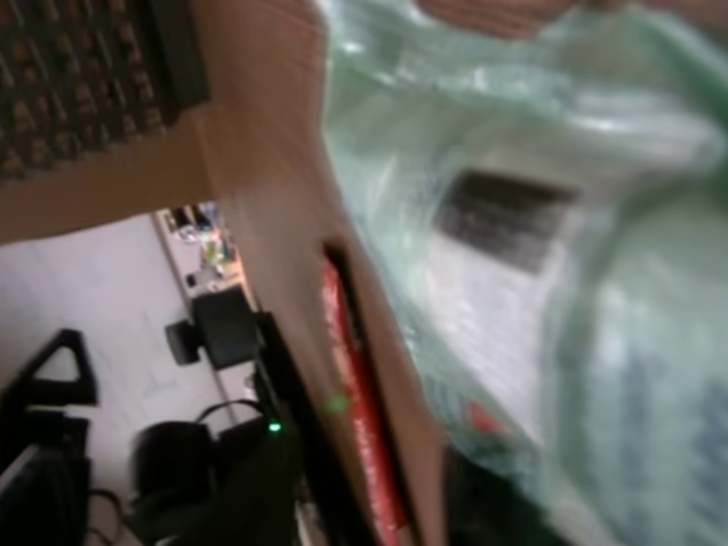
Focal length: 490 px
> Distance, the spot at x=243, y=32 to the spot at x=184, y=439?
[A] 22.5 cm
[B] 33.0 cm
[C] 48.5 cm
B
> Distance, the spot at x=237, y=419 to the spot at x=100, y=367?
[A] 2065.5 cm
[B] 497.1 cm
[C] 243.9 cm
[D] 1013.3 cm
C
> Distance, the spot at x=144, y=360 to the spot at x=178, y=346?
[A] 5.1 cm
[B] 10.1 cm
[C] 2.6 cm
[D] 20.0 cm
D
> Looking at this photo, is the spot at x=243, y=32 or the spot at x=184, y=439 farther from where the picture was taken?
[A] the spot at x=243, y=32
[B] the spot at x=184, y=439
B
